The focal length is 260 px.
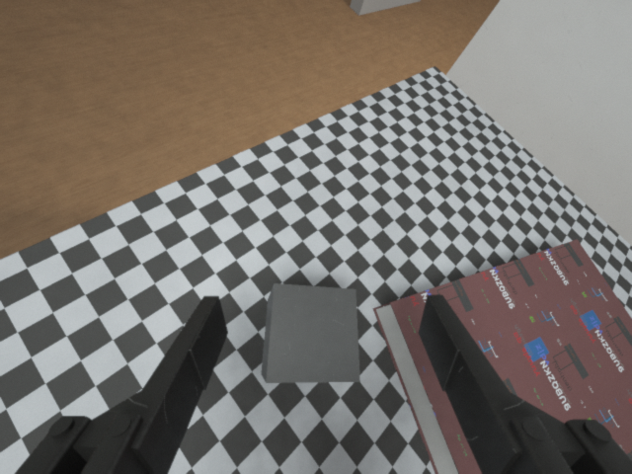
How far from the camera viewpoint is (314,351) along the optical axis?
138mm

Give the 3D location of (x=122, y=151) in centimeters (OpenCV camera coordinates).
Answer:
(-74.4, -32.9, 98.8)

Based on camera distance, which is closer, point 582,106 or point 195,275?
point 195,275

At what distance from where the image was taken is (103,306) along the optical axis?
16.5cm

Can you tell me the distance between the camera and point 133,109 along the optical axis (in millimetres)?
1073

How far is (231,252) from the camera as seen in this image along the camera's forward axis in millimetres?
198

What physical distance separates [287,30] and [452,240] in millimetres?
1821

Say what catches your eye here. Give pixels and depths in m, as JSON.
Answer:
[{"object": "block", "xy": [310, 335], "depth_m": 0.141}, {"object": "book", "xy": [528, 343], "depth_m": 0.197}]

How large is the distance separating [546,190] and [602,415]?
9.84 inches

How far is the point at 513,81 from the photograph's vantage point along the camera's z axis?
41.4 centimetres

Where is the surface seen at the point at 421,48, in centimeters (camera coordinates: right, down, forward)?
(75.4, -134.9, 183.8)

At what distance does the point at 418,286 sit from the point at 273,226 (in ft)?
0.45

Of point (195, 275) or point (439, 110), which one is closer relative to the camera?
point (195, 275)

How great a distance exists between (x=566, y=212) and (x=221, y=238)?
1.323 ft

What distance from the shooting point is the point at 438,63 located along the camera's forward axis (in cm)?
181.7

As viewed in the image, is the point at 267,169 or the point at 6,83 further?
the point at 6,83

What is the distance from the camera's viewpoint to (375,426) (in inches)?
6.91

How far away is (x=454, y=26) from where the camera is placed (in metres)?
2.11
